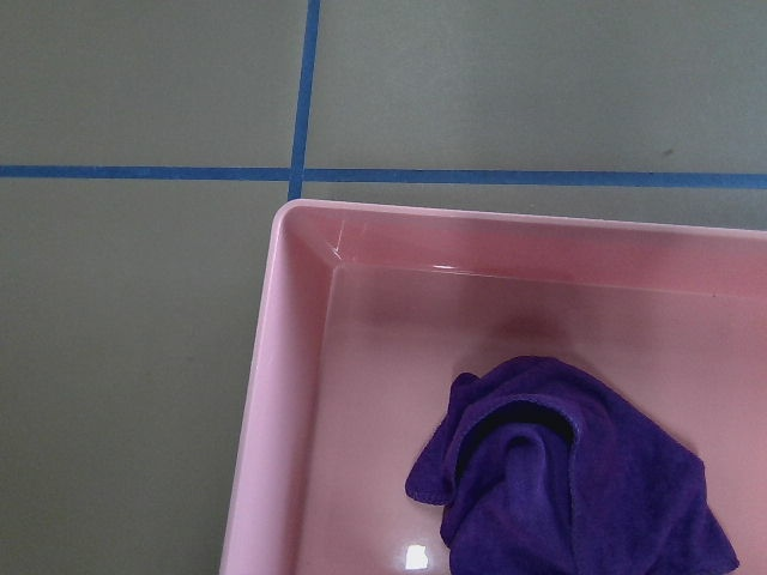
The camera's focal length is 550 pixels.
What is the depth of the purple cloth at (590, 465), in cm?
32.4
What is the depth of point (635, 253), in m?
0.30
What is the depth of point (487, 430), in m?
0.31
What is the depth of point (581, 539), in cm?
29.3
